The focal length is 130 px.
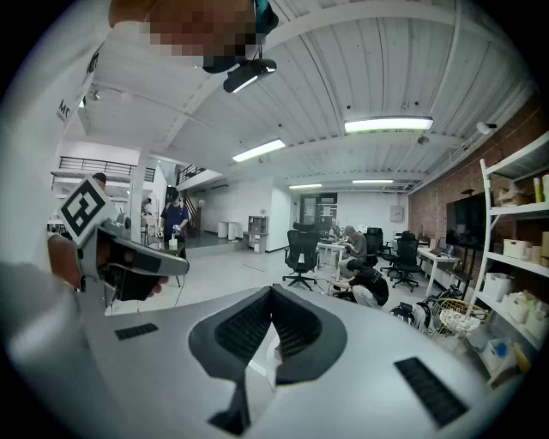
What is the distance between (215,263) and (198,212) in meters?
2.608

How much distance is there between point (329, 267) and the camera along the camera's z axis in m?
2.943

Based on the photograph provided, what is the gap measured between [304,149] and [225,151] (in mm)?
1765

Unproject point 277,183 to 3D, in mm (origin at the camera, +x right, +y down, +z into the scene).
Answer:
(75, -1303, 4189)

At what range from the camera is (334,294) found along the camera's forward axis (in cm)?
167.2

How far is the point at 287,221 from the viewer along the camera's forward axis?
4.856 meters

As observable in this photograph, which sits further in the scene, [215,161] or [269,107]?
[215,161]

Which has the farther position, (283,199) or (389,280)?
(283,199)

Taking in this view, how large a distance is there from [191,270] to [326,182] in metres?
4.598

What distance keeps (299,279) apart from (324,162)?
285.5cm

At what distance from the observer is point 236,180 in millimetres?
4836

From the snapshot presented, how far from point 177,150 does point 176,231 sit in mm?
1844

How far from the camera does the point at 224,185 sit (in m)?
4.916

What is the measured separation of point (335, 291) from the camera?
5.739 ft

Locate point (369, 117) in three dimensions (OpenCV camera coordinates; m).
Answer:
(1.112, -1.238, 1.081)

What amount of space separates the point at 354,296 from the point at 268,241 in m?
2.976

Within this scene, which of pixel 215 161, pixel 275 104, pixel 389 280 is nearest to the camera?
pixel 275 104

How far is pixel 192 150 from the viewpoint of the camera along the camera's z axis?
248.4 cm

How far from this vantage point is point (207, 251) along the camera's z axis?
3285 millimetres

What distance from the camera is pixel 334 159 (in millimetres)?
2879

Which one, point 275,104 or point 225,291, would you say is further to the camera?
point 225,291

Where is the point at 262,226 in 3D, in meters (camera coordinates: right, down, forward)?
(-0.393, 0.143, 4.111)

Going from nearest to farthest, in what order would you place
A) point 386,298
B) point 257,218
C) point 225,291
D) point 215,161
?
1. point 386,298
2. point 225,291
3. point 215,161
4. point 257,218
